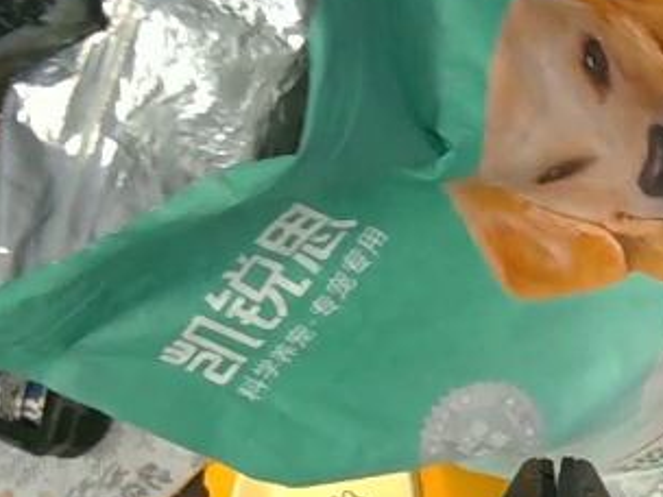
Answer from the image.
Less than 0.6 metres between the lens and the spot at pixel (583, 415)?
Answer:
Yes.
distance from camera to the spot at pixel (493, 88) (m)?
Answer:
Approx. 0.225 metres.
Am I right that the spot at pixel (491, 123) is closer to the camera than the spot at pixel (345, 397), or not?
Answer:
Yes.
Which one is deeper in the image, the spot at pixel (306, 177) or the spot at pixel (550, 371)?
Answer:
The spot at pixel (550, 371).
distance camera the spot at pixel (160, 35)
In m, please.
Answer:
Approx. 0.249 metres.
